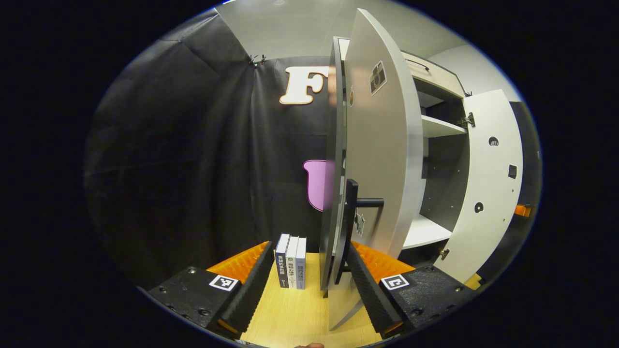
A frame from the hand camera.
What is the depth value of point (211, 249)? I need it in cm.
It's roughly 34.6 cm from the lens.
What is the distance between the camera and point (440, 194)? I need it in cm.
The camera is 44.6 cm from point (440, 194).
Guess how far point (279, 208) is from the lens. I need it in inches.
24.3 in or so.
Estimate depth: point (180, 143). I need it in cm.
It's roughly 24.7 cm from the lens.
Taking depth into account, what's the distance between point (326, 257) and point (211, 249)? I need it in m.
It comes to 0.335 m.
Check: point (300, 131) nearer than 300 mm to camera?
Nope
